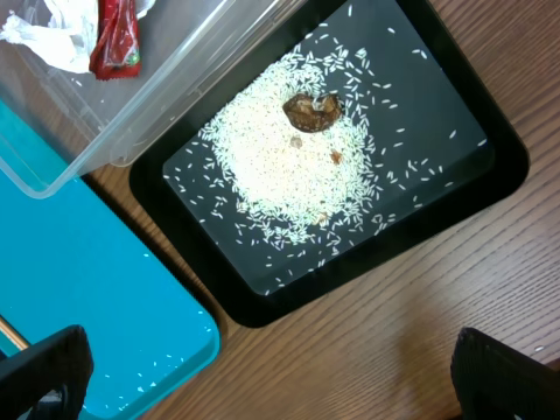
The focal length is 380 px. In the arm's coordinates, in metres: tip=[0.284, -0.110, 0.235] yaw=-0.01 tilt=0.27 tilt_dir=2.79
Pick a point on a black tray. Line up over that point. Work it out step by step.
Black tray: at (487, 174)
Spot straight below the gripper: (344, 158)
Error right in the picture ≈ 0.109 m
Error up in the picture ≈ -0.006 m
Picture right, in the arm's axes = (cos(yaw), sin(yaw)) = (cos(-0.01), sin(-0.01)) = (1.000, -0.010)
Picture up, in the arm's axes = (-sin(yaw), cos(yaw)) = (0.010, 1.000)
Move = error right · picture right + error up · picture up = 0.109 · (1.000, -0.010) + (-0.006) · (0.010, 1.000) = (0.109, -0.007) m
New position = tip + move = (0.284, -0.110) + (0.109, -0.007) = (0.393, -0.117) m
Length of the move = √(0.109² + (-0.007)²) = 0.109 m
Lined up before moving (within 0.02 m)? 0.109 ≥ 0.02, so no
